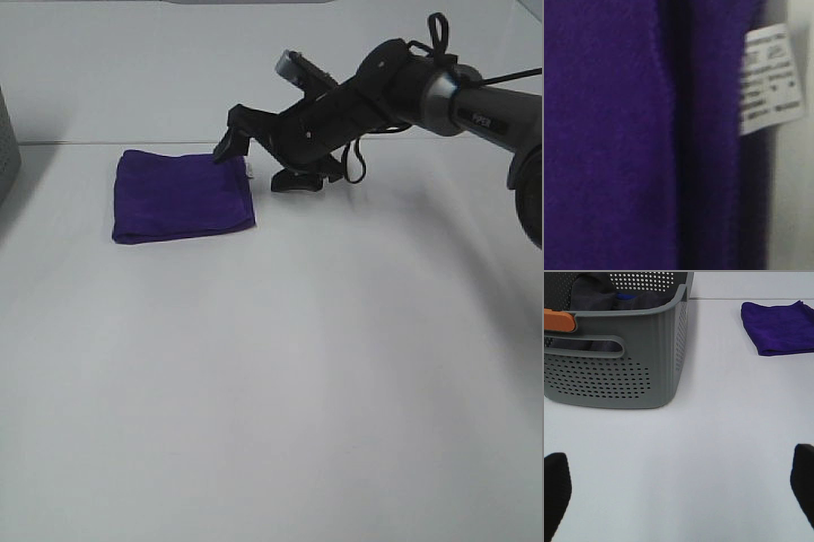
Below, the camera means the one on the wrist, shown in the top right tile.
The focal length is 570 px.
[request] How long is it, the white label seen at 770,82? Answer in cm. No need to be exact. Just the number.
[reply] 3
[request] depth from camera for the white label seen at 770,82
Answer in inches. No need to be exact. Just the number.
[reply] 7
